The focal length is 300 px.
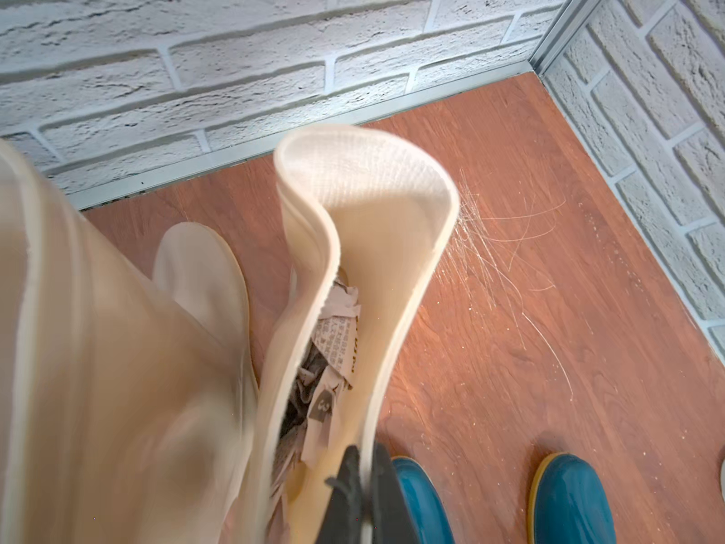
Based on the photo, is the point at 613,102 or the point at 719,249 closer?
the point at 719,249

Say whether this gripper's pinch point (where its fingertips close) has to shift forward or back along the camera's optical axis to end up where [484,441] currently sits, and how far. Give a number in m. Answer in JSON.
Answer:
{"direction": "forward", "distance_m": 0.250}

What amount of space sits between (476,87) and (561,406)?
463mm

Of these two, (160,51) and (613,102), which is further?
(613,102)

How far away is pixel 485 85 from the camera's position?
502 millimetres

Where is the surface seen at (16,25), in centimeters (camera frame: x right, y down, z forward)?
(-25.0, -16.7, 23.1)

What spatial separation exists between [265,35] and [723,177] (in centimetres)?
59.8

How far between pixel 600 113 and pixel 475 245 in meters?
0.340

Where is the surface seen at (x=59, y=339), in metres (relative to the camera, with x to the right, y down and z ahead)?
(-0.079, 0.016, 0.080)

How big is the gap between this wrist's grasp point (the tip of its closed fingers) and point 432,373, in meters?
0.279

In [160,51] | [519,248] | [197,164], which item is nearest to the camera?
[160,51]

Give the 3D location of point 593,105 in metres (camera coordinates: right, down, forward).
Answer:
(0.389, -0.261, 0.513)

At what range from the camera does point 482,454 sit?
339mm

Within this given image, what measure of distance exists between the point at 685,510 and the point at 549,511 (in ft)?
0.713

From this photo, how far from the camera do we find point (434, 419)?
34.1 cm

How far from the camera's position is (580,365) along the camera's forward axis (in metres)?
0.390

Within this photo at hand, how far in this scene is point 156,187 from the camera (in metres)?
0.383

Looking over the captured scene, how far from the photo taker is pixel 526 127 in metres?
0.488

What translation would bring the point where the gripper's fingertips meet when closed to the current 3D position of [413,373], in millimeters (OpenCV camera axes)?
(58, 58, 257)

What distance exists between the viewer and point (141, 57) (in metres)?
0.283

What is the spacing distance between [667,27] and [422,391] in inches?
21.56

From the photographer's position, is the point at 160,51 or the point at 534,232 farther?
the point at 534,232

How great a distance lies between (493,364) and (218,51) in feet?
1.434

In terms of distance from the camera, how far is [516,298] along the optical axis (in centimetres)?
40.0

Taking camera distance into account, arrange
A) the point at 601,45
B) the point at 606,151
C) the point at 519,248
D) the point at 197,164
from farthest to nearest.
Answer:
the point at 606,151
the point at 601,45
the point at 519,248
the point at 197,164

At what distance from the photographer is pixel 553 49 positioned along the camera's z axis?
521mm

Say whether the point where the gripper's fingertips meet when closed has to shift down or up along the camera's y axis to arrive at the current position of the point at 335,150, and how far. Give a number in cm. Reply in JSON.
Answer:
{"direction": "up", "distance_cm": 9.1}
